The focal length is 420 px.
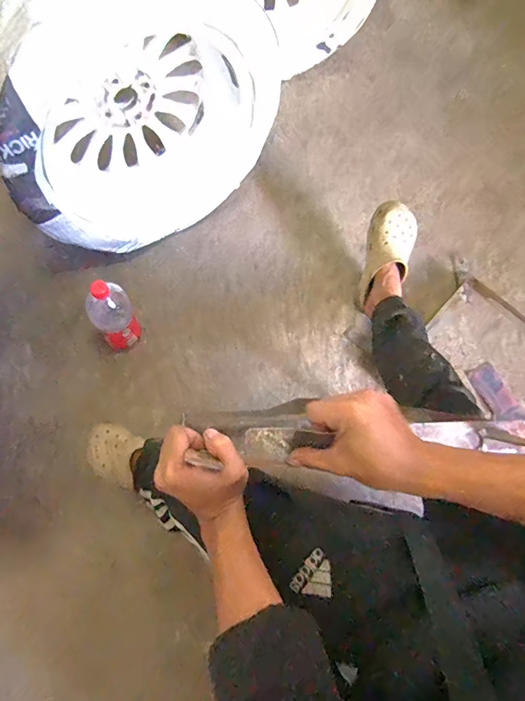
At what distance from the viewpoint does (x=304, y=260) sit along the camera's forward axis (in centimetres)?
111.7

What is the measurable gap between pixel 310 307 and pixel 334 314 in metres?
0.063

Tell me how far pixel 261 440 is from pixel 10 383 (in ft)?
2.598

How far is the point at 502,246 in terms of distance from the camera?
1167 millimetres

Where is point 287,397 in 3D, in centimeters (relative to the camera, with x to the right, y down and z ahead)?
(5.6, 10.9, 99.6)

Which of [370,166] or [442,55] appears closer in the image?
[370,166]

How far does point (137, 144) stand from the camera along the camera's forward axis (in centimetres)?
100.8

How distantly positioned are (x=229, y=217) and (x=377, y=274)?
1.385 feet

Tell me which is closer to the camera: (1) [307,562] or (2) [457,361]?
(1) [307,562]

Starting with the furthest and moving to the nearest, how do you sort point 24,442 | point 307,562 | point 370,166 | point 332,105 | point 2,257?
point 332,105, point 370,166, point 2,257, point 24,442, point 307,562

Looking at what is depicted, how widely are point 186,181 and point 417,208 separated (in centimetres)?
66.1

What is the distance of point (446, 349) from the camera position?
1.071 m

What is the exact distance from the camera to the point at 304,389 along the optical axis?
1009mm

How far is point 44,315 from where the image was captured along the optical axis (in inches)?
41.15

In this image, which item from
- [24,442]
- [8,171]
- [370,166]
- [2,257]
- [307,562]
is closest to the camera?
[307,562]

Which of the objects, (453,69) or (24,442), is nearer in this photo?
(24,442)

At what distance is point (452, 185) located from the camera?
128.4 cm

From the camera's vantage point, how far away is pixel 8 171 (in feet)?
2.209

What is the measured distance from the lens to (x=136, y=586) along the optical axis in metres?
0.913

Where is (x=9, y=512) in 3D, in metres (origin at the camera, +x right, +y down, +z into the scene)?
(-0.526, 0.335, 0.855)

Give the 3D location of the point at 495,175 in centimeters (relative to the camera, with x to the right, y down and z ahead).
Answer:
(66.8, -50.6, 124.1)

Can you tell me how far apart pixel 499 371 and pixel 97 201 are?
1.076 metres

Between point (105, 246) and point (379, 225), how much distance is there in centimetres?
64.0
